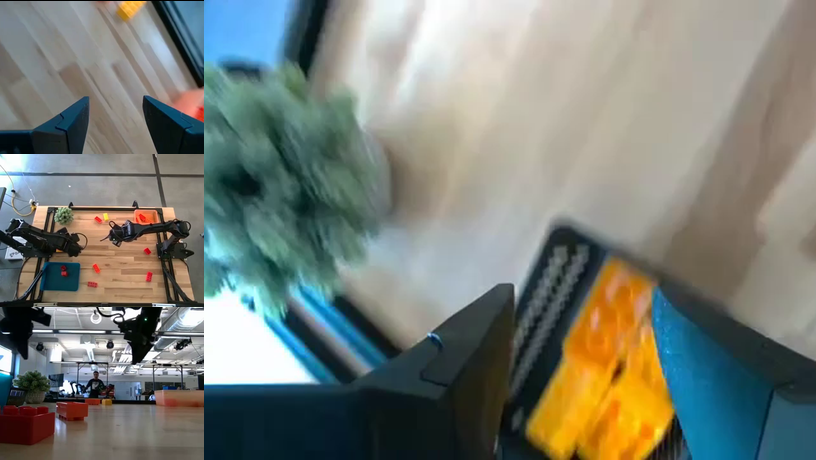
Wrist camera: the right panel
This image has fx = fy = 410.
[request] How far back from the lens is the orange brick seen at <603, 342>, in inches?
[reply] It's 9.1 in away.
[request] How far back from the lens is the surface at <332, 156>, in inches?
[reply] It's 9.8 in away.
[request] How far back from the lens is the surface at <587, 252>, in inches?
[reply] It's 8.6 in away.
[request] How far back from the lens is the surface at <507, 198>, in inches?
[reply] It's 11.3 in away.
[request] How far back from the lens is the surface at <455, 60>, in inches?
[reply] It's 11.8 in away.
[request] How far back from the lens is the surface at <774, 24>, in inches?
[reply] It's 7.7 in away.
